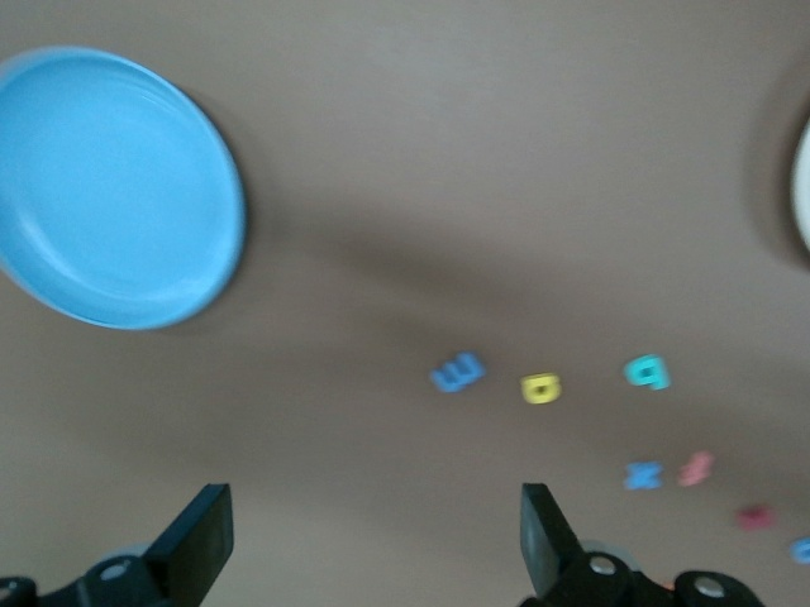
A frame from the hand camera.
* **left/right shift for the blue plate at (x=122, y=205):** Left: 210 mm
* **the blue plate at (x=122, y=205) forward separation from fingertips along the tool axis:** 220 mm
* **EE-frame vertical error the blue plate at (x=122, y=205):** Up: 123 mm
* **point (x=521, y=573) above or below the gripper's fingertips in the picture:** Below
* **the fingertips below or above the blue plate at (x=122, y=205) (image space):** Below
